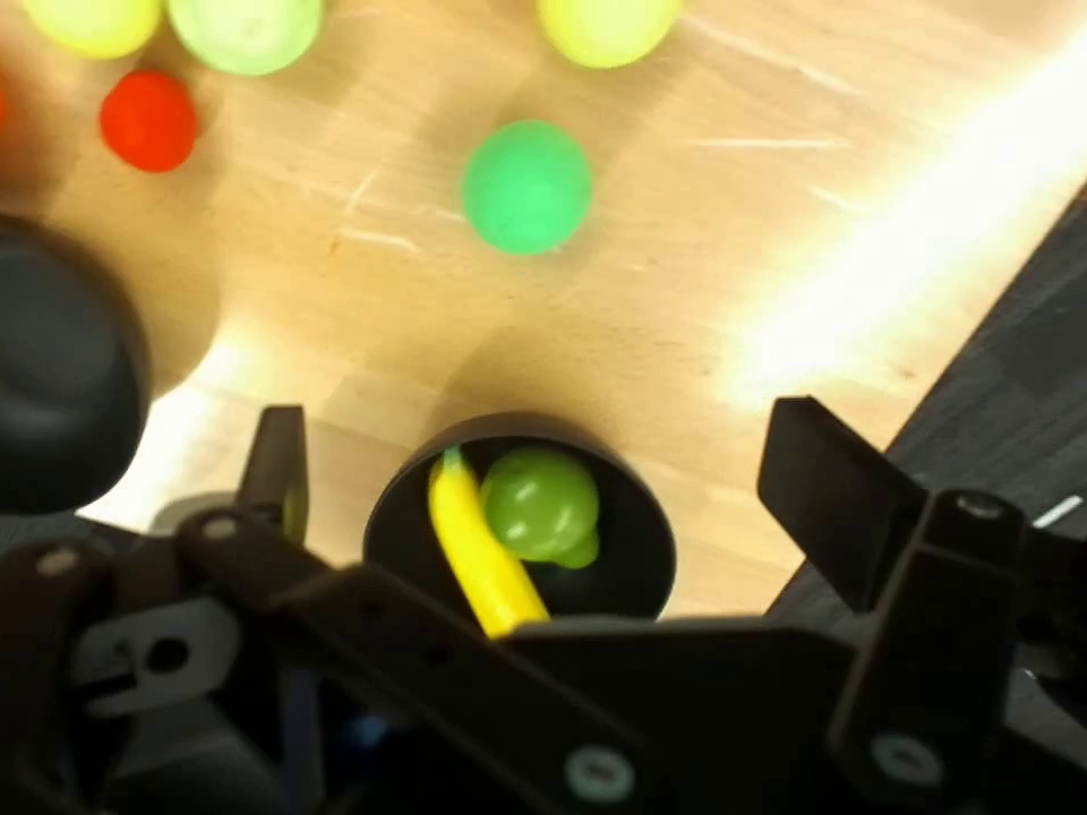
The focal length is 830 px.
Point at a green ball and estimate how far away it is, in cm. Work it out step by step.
Pixel: (528, 188)
Endpoints: (480, 236), (575, 140)
Size in pixels = √((575 - 480)² + (236 - 140)²) = 135 px
Actual size ≈ 6.1 cm
Depth = focal length · actual size / size in pixels = 830 · 6.1 / 135 = 37.5 cm
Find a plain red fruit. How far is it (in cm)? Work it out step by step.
Pixel: (148, 120)
Endpoints: (128, 163), (172, 76)
Size in pixels = √((172 - 128)² + (163 - 76)²) = 97 px
Actual size ≈ 4.6 cm
Depth = focal length · actual size / size in pixels = 830 · 4.6 / 97 = 39.4 cm
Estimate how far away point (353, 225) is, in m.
0.434
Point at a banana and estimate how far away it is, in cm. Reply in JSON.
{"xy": [474, 548], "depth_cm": 45.6}
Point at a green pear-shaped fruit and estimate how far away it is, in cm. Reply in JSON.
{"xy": [542, 507], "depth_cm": 44.5}
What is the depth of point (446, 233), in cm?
43.0
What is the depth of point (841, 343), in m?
0.432
